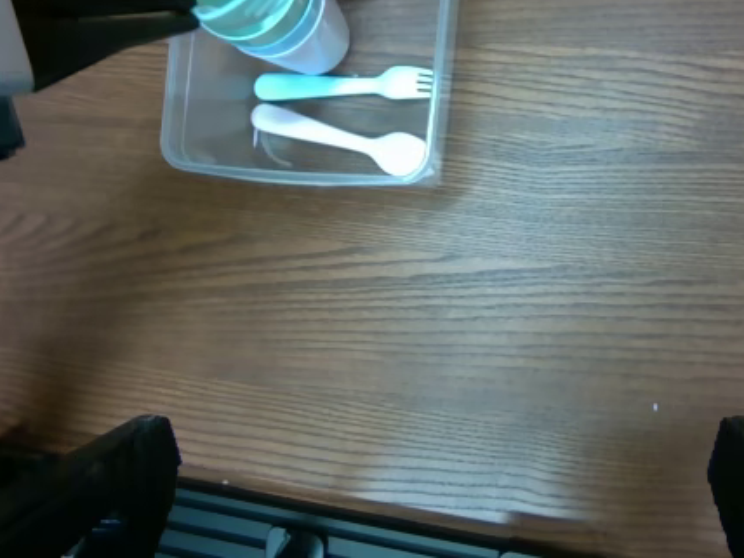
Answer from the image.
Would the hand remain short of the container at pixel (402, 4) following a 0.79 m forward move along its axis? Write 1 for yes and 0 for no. 0
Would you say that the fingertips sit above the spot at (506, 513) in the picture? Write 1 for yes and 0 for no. 1.
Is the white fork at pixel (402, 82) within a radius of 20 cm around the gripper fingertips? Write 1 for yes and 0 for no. 0
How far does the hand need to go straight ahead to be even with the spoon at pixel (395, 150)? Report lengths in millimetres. 346 mm or so.
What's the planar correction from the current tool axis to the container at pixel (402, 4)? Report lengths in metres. You'd move 0.029 m left and 0.058 m up.
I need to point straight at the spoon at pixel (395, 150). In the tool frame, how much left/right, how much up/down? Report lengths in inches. It's 1.3 in left and 1.7 in down in the gripper's frame.
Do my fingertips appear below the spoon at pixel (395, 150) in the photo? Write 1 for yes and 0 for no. 1.
